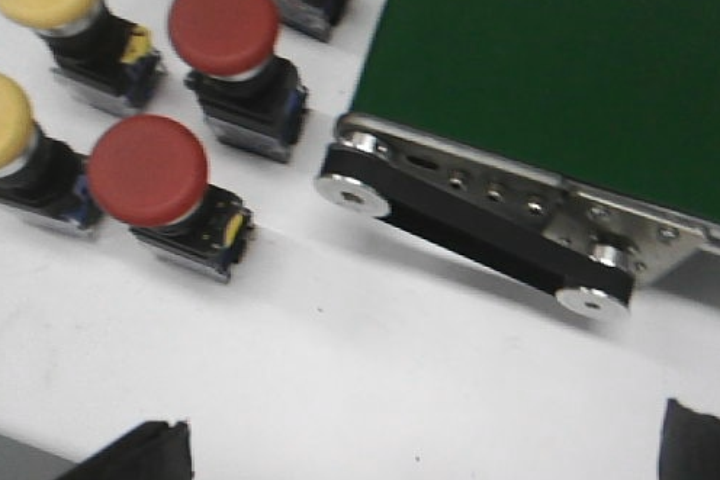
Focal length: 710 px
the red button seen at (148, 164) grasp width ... 3.8 centimetres.
